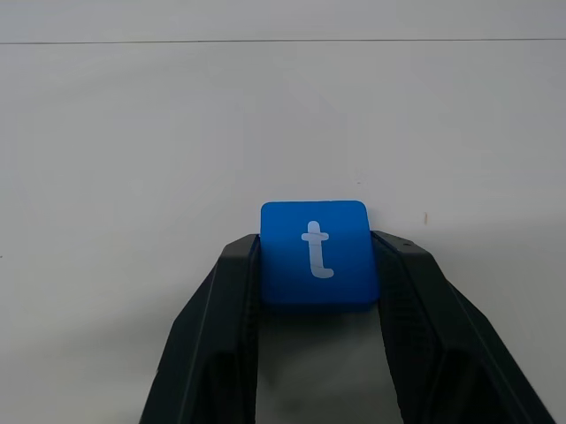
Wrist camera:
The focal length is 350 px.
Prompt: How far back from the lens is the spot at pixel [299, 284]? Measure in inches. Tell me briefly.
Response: The camera sees the spot at pixel [299, 284] at a depth of 3.4 in.

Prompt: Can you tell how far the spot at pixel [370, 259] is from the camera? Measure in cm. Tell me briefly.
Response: In this image, the depth of the spot at pixel [370, 259] is roughly 9.1 cm.

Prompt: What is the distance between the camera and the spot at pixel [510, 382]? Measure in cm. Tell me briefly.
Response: The distance from the camera to the spot at pixel [510, 382] is 5.6 cm.

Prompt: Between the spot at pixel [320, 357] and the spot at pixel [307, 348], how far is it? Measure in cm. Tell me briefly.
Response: Between the spot at pixel [307, 348] and the spot at pixel [320, 357], the distance is 0.4 cm.

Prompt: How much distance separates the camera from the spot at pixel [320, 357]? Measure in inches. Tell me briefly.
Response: Along the camera's viewing axis, the spot at pixel [320, 357] is 3.9 in out.

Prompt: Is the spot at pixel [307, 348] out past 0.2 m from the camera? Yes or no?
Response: no

